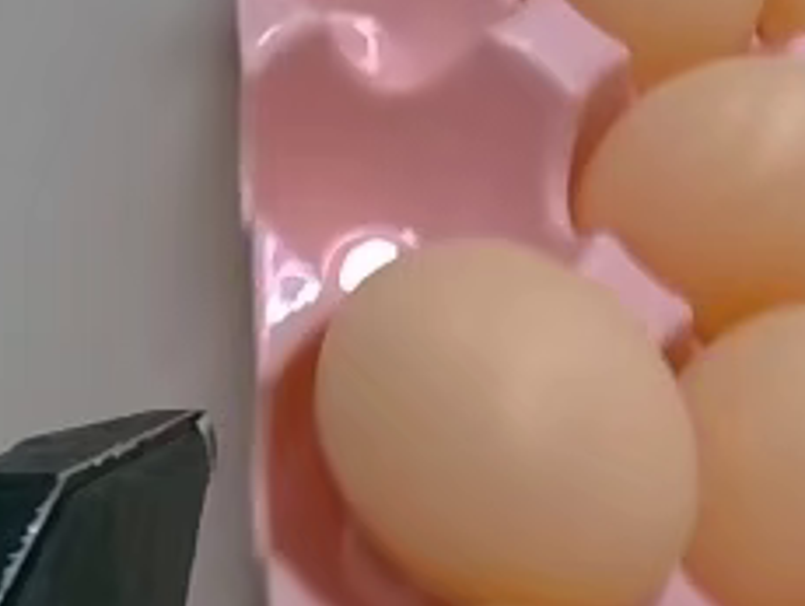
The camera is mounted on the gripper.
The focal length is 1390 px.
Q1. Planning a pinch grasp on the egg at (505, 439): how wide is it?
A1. 4.3cm

